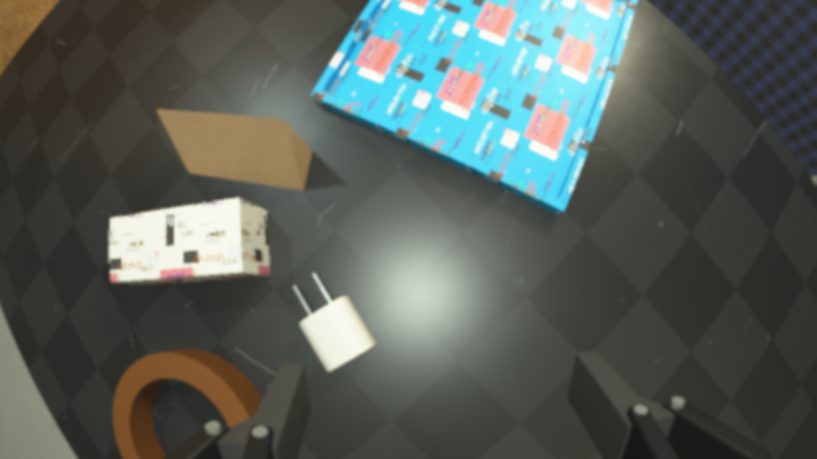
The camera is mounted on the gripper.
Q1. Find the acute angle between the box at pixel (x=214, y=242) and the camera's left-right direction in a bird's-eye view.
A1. 6°

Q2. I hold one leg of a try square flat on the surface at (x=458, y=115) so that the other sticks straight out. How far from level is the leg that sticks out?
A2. 90°

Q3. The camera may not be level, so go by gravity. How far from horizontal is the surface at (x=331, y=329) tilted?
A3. 0°

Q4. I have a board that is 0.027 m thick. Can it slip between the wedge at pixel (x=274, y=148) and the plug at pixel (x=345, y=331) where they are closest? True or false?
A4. true

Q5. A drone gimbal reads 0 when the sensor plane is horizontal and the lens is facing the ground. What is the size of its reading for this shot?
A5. 9°

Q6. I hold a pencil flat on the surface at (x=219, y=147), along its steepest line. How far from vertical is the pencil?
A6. 26°

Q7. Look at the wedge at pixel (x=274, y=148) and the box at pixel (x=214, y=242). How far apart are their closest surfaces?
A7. 0.015 m

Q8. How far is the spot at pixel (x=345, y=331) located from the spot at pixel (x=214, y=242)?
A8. 0.079 m

